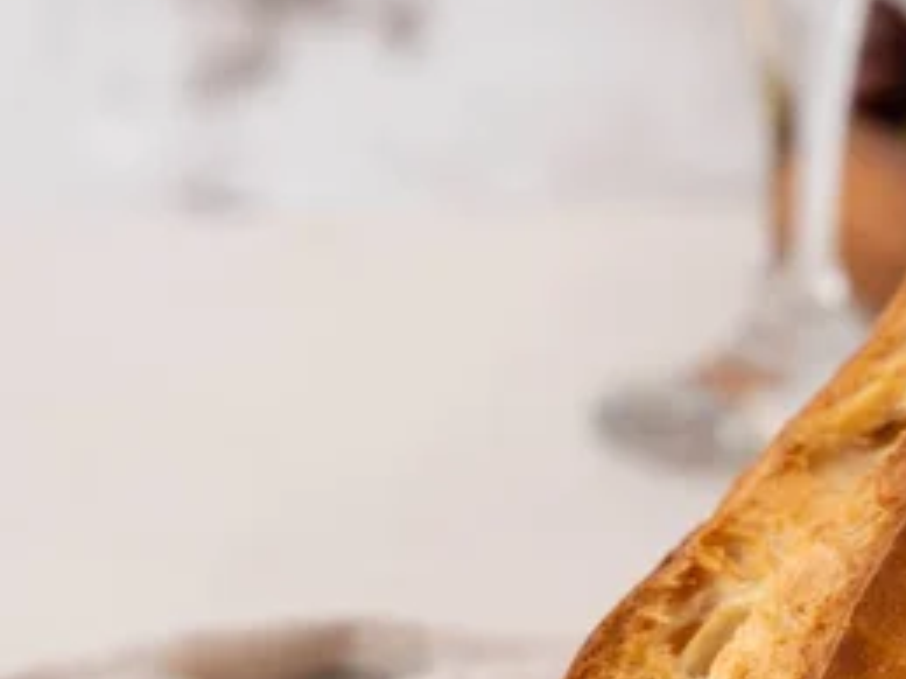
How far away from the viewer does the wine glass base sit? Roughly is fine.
Around 29 inches

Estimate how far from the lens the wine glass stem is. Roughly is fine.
Around 28 inches

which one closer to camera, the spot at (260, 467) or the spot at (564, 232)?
The spot at (260, 467)

